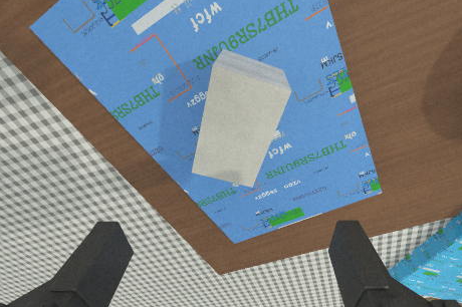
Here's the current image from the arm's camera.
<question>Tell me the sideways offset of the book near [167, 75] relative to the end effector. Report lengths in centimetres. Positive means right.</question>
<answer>-4.7</answer>
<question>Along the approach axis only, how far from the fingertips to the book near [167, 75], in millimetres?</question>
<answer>100</answer>
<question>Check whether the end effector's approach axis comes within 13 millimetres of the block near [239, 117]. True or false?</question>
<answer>false</answer>
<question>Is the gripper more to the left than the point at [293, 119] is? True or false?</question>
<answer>true</answer>
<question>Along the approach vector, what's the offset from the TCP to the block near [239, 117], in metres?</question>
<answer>0.056</answer>
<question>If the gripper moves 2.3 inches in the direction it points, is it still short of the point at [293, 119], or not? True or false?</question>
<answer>true</answer>
